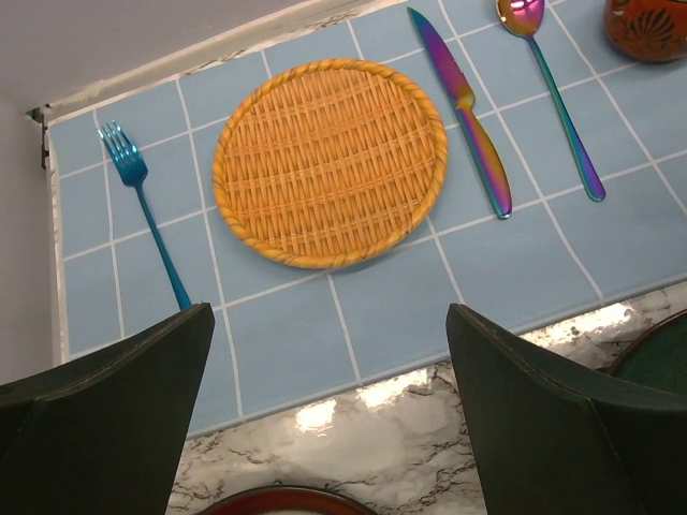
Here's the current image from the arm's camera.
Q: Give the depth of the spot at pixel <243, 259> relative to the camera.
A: The spot at pixel <243, 259> is at a depth of 32.1cm.
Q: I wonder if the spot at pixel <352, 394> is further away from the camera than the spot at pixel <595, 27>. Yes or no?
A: no
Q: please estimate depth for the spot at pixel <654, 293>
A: The range from the camera to the spot at pixel <654, 293> is 27.1cm.
